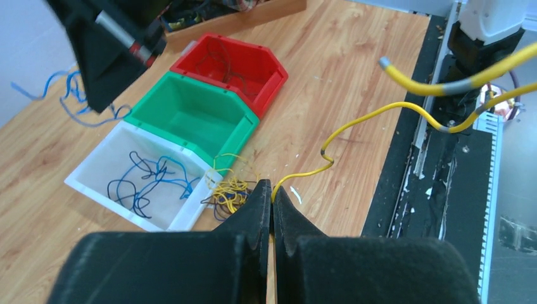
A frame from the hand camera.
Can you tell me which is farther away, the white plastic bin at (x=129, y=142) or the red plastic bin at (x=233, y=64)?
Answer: the red plastic bin
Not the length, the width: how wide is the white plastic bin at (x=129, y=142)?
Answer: 0.119 metres
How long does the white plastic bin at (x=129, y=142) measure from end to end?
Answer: 0.185 metres
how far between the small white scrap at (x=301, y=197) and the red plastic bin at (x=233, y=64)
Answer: 0.306 metres
